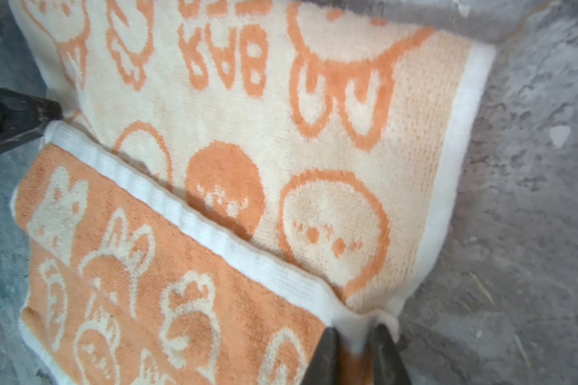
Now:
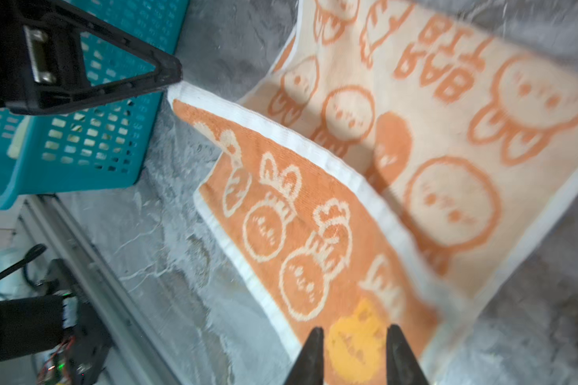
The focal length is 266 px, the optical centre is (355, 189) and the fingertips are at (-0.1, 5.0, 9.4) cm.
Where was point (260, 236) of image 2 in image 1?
[94, 368]
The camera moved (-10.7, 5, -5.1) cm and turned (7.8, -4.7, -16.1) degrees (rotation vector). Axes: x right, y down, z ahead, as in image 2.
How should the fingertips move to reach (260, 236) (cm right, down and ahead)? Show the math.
Same point in image 1: (94, 368)
Lens distortion: small
With the camera's turn undone = (94, 368) rotated by (-7.8, 4.7, 16.1) degrees = (72, 327)
Shift in x = 72 - 260 = -188 px
Pixels from centre = 72 - 355 = -283 px
Depth = (focal length * move right - pixels from centre * move ahead) / shift = (266 * (-10.7) - (-283) * (-5.1)) / (-188) = (-2846.2 - 1443.3) / (-188) = -4289.5 / (-188) = 22.8 cm
Right of the camera ~ -8.1 cm
Down from the camera ~ 3.7 cm
Offset = (right, down, depth) - fingertips = (-8.1, 3.7, 22.8) - (-0.1, 5.0, 9.4) = (-8.0, -1.3, 13.4) cm
Is that point where the fingertips would close? no
